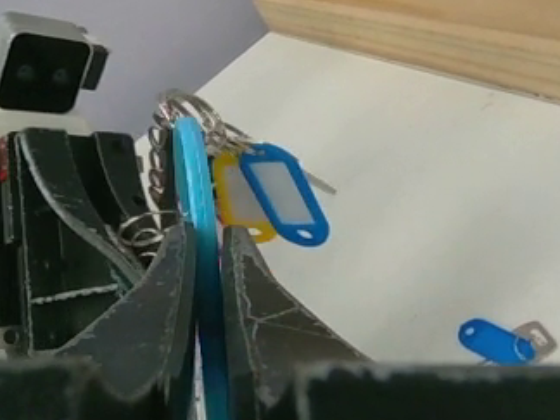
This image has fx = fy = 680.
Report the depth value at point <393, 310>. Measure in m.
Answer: 0.481 m
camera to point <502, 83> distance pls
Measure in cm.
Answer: 56.9 cm
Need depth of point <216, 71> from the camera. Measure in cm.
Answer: 87.2 cm
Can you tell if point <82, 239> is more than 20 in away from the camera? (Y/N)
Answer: N
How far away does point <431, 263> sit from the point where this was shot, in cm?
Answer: 49.2 cm
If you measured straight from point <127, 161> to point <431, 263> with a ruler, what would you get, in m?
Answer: 0.261 m
